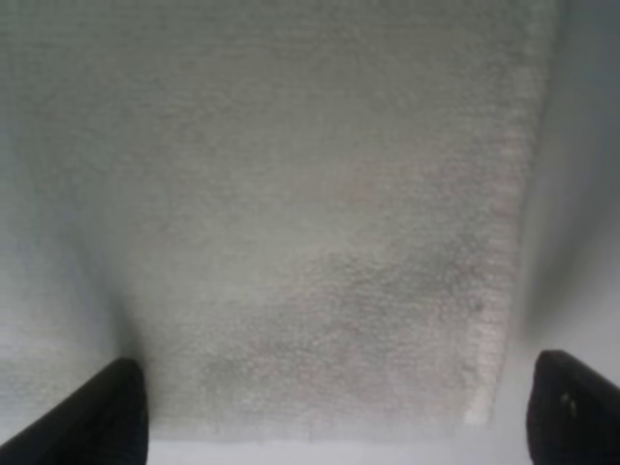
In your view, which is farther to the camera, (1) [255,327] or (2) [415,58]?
(1) [255,327]

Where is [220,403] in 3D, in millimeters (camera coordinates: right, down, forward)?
(-20, 39, 132)

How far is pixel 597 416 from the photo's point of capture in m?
0.088

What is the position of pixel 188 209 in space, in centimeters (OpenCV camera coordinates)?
(-2.3, -0.4, 11.1)

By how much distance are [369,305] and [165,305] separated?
42 millimetres

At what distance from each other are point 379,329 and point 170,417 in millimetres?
52

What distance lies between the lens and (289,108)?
10.2cm

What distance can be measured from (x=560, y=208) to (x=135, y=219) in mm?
79

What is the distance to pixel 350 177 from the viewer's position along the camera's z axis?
107 millimetres

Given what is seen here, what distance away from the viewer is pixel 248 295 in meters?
0.120

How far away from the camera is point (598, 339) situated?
121 millimetres

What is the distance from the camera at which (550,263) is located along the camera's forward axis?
0.114 meters

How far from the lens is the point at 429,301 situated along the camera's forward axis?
119 millimetres

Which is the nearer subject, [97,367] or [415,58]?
[415,58]

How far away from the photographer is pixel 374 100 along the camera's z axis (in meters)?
0.101

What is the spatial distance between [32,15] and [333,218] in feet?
0.201

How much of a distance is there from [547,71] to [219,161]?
0.058m

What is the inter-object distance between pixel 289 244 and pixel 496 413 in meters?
0.061

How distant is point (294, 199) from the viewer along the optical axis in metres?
0.110

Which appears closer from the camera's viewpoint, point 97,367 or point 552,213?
point 552,213

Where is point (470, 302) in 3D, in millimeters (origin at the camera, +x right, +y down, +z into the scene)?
(32, 15, 119)
